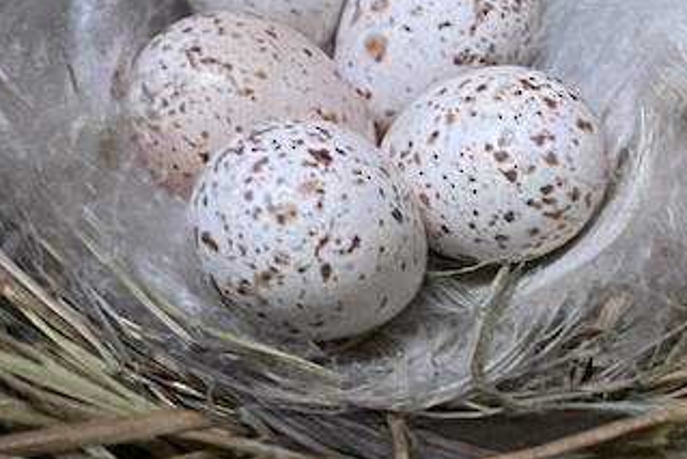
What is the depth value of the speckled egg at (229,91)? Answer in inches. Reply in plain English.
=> The depth is 8 inches.
